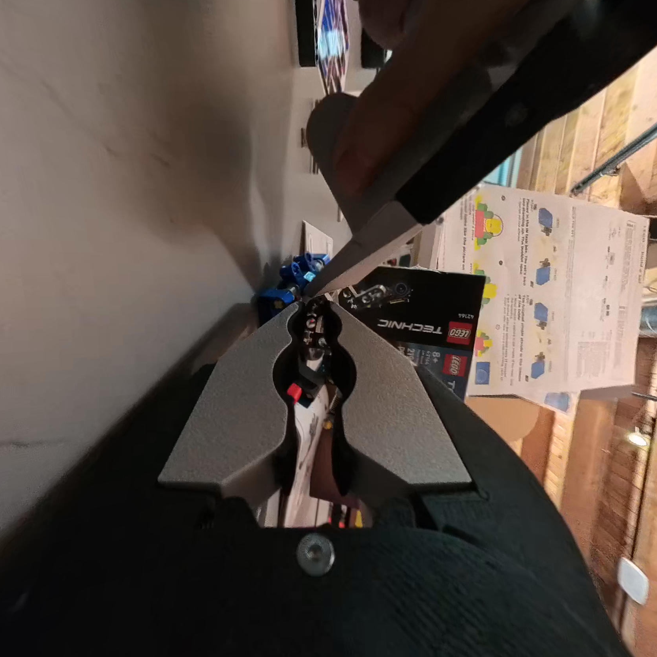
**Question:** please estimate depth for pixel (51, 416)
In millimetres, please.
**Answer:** I'd say 59 millimetres.

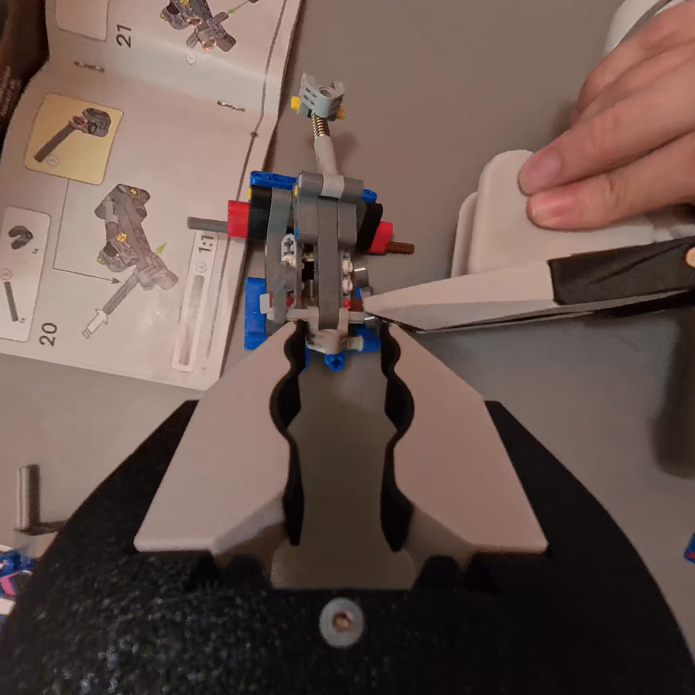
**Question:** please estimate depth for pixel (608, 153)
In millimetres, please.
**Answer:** I'd say 119 millimetres.

